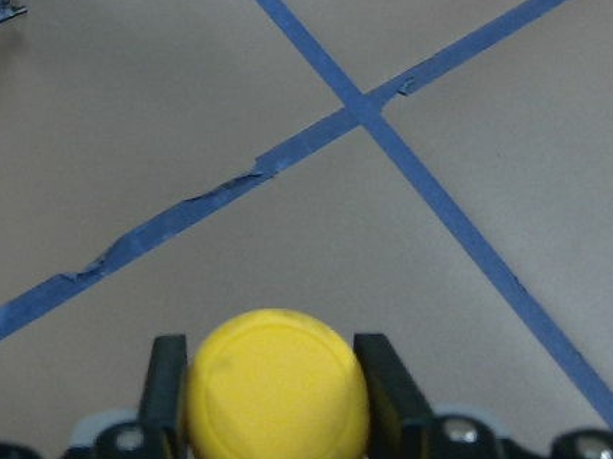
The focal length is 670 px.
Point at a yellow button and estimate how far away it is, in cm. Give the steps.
Pixel: (277, 404)
Edges: (187, 395), (365, 395)
Apparent size = 365 − 187 = 178 px
Real size ≈ 3.6 cm
Distance from the camera = focal length × real size ÷ apparent size = 670 × 3.6 ÷ 178 = 13.6 cm
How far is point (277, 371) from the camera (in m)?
0.14
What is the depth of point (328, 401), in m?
0.13
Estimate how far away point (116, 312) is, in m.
0.23
